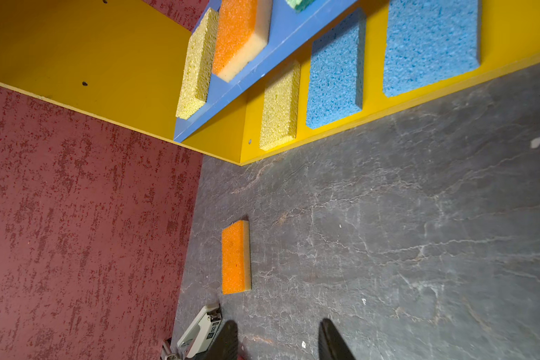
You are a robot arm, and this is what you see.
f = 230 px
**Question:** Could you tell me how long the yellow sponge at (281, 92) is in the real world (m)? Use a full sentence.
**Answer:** Lengthwise, the yellow sponge at (281, 92) comes in at around 0.115 m.

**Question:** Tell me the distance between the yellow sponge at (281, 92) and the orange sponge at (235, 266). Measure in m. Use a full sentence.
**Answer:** A string stretched from the yellow sponge at (281, 92) to the orange sponge at (235, 266) would measure 0.285 m.

